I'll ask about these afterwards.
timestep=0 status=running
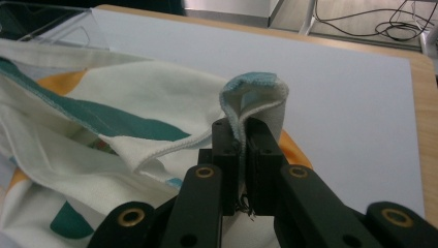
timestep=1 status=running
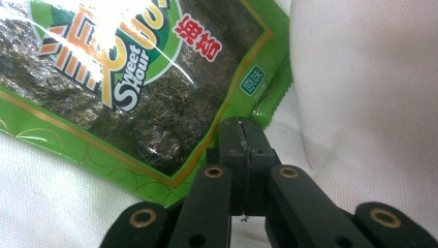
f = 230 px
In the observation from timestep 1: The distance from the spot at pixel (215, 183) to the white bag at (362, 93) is 68 millimetres.
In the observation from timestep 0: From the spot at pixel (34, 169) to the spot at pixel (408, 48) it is 1914 millimetres.
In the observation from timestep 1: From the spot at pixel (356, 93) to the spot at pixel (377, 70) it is 11 millimetres.
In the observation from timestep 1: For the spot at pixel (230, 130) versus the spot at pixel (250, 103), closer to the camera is the spot at pixel (230, 130).
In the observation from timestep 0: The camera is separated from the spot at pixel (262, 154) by 76 millimetres.
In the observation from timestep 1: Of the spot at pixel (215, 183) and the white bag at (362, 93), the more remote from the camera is the white bag at (362, 93).
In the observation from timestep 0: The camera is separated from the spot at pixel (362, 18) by 1684 millimetres.
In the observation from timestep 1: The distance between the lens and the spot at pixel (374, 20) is 76 millimetres.
